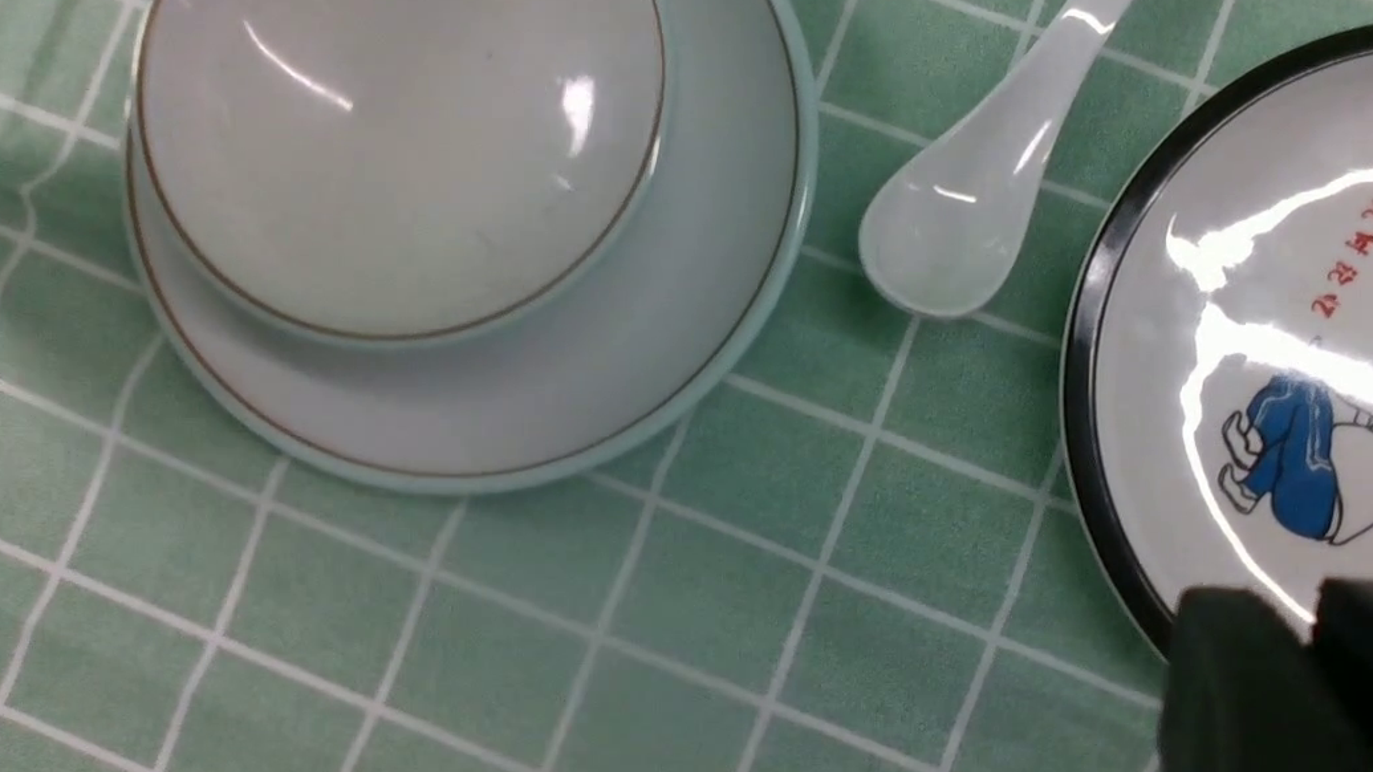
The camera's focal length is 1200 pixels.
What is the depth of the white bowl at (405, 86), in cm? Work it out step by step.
Actual span ~ 13.0 cm
Opposite edges: (135, 104), (665, 104)
Span in the image = 665 - 135 = 530 px
Depth = focal length * actual span / span in the image = 1200 * 13.0 / 530 = 29.4 cm
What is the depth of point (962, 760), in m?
0.309
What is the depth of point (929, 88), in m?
0.329
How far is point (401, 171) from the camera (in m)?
0.288
